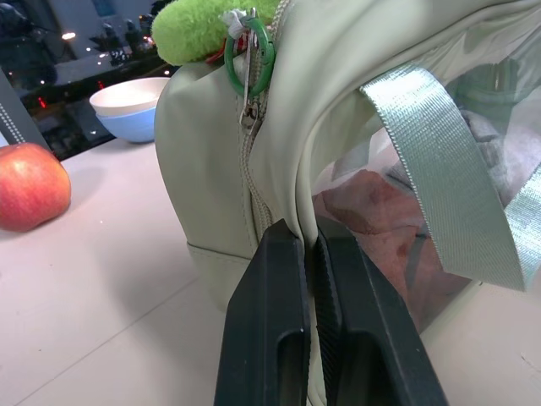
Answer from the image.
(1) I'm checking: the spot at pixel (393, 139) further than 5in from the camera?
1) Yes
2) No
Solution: 2
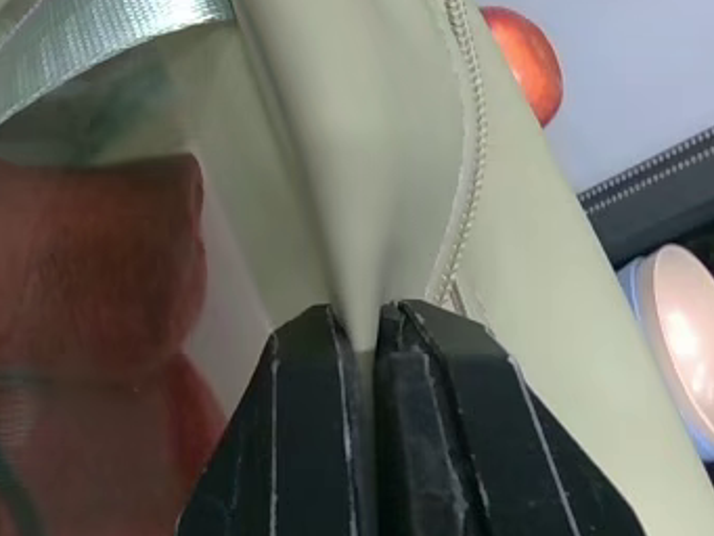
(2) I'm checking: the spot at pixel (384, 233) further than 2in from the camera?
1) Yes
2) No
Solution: 1
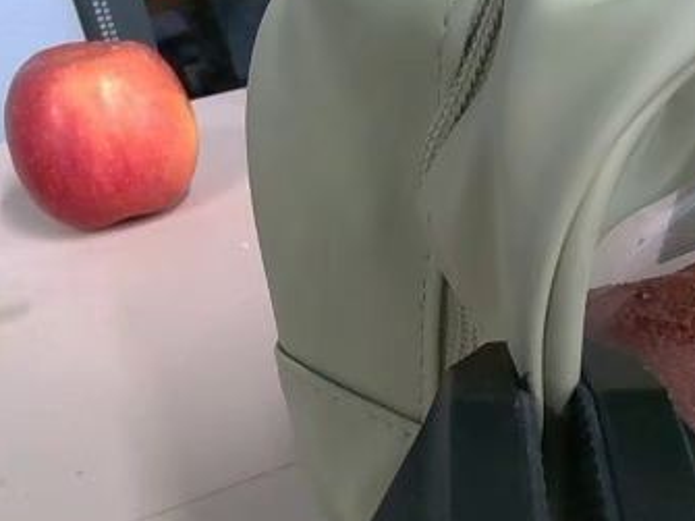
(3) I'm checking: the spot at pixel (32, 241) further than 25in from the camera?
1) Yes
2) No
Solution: 2
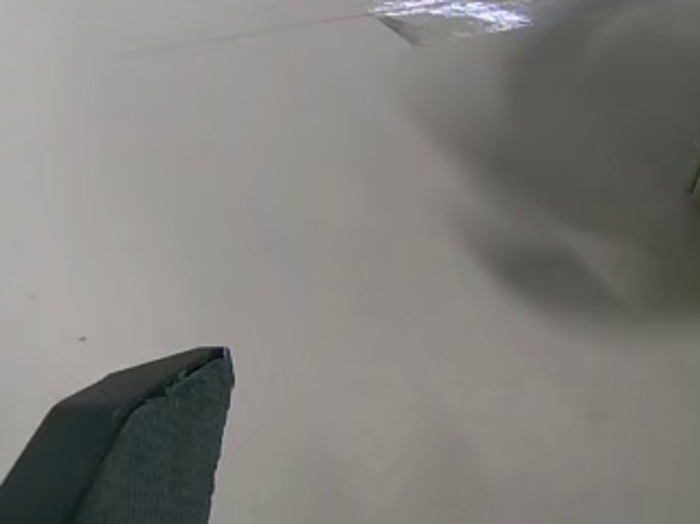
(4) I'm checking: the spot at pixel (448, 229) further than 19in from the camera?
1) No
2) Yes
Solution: 1
